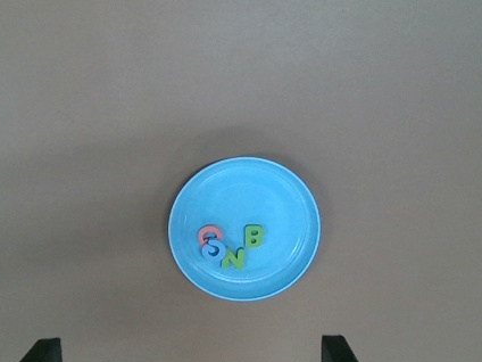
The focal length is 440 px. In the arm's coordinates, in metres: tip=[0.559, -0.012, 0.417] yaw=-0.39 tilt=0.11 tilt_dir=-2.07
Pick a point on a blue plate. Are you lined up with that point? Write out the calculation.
Blue plate: at (255, 210)
Going straight down, the gripper lands at: (213, 157)
Offset right in the picture ≈ 0.055 m
Offset up in the picture ≈ -0.071 m
Picture right, in the arm's axes = (cos(yaw), sin(yaw)) = (cos(-0.39), sin(-0.39)) = (0.925, -0.380)
Picture up, in the arm's axes = (-sin(yaw), cos(yaw)) = (0.380, 0.925)
Move = offset right × picture right + offset up × picture up = 0.055 × (0.925, -0.380) + (-0.071) × (0.380, 0.925) = (0.024, -0.087) m
Goal = tip + move = (0.559, -0.012) + (0.024, -0.087) = (0.583, -0.099) m
Distance to move = √(0.024² + (-0.087)²) = 0.090 m
Lined up (within 0.02 m)? 0.090 ≥ 0.02, so no
